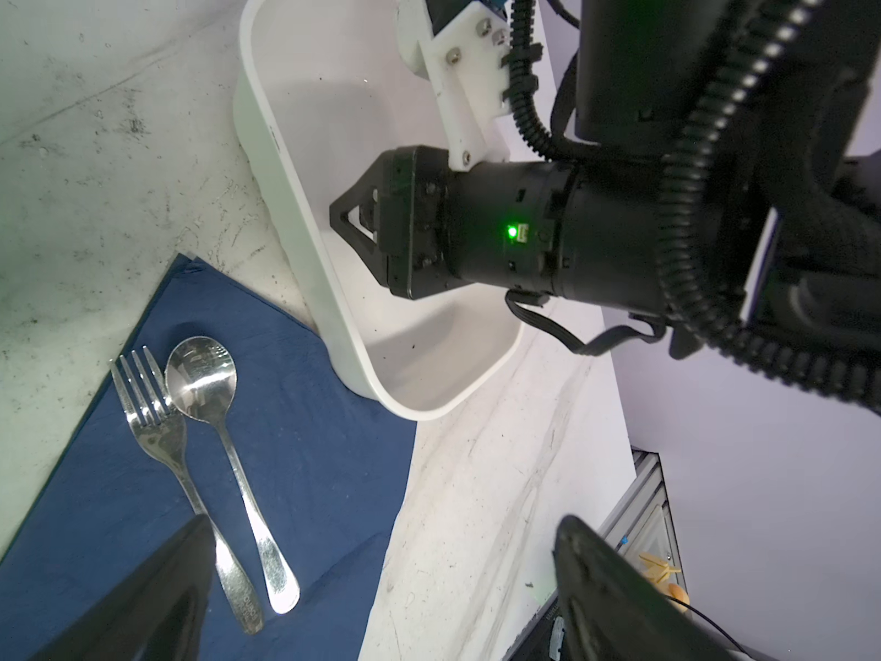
The correct sideways move for the gripper to avoid the spoon at 199,373 is to the right.
Considering only the image's vertical axis, the way the white tray at 331,102 lies from the fork at 158,428 is up.
Direction to move the gripper sideways, away from the fork at 158,428: right.
To avoid the white tray at 331,102, the gripper should sidestep right.
Along the image's vertical axis, the white tray at 331,102 is displaced from the spoon at 199,373 in this direction: up.
